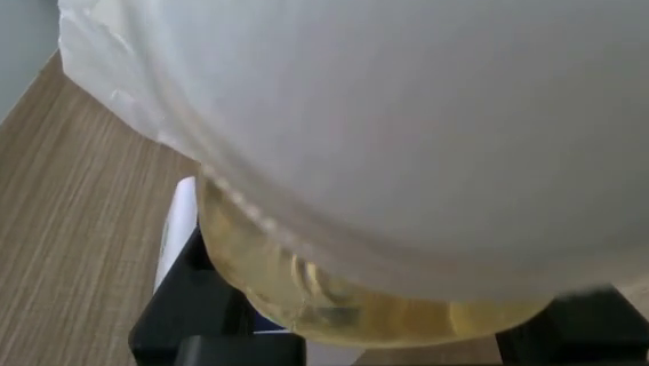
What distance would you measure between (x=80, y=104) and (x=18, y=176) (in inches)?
2.82

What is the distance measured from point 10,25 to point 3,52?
0.16m

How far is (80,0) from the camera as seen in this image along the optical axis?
0.780 feet

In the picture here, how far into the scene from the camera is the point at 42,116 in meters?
0.24

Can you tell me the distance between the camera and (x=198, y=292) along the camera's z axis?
7.6cm

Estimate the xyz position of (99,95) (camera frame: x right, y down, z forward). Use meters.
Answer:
(-0.158, -0.062, 0.262)

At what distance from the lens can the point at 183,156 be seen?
0.876ft

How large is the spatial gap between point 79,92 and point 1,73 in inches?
50.37

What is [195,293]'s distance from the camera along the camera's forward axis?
3.00 inches

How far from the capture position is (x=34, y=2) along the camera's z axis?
1441 millimetres

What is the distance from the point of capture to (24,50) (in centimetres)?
127.3

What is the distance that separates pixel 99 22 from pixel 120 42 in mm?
18

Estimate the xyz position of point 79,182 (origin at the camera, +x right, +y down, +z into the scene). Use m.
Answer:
(-0.146, 0.000, 0.222)

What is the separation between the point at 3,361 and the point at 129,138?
0.471 feet

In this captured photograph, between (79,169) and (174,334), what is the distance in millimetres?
201

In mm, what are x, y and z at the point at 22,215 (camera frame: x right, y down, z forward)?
(-160, 17, 198)

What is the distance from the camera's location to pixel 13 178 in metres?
0.21

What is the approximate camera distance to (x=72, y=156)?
0.757ft
